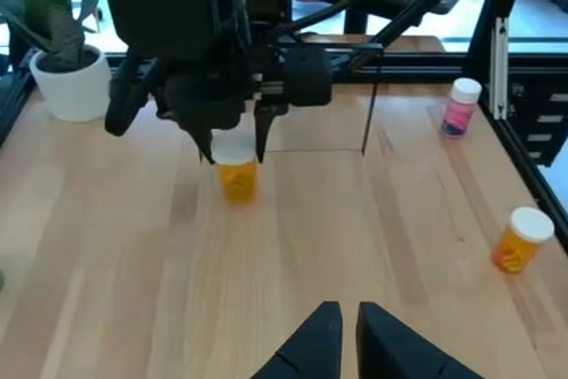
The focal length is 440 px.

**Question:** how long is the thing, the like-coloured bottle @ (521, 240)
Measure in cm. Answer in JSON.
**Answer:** {"result_cm": 7.5}

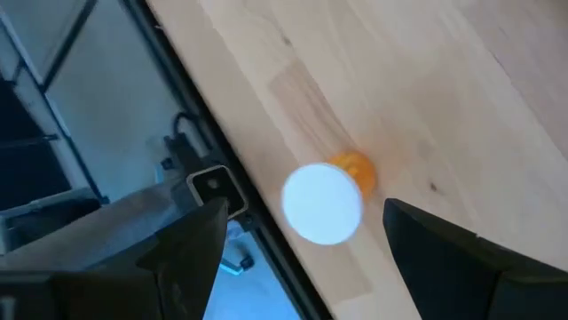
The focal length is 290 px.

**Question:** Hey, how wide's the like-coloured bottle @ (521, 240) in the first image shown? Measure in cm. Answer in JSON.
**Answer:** {"result_cm": 4.4}

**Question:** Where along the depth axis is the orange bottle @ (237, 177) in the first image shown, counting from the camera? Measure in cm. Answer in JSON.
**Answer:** {"result_cm": 45.7}

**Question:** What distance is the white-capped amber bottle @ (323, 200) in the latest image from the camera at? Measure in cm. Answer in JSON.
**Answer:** {"result_cm": 15.7}

